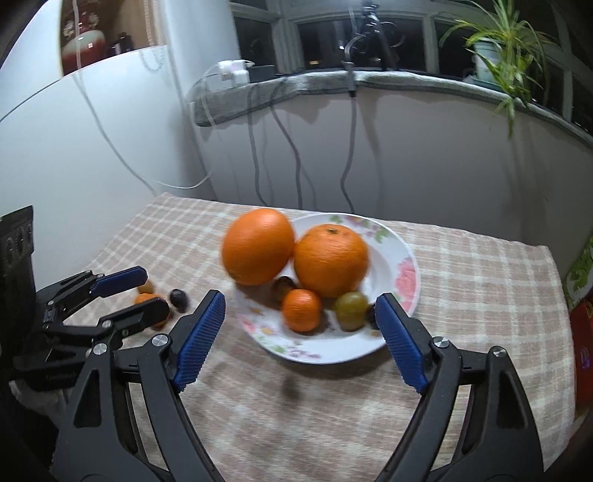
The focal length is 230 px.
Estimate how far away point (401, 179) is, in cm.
42.9
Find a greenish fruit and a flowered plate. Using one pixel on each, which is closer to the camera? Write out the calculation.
Greenish fruit: at (351, 310), depth ≈ 17.5 cm
Flowered plate: at (402, 274), depth ≈ 19.9 cm
Comparison: 17.5 < 19.9
Answer: greenish fruit
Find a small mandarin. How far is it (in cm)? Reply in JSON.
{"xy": [300, 310], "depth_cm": 17.8}
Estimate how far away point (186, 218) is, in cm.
38.7
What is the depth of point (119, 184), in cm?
39.3
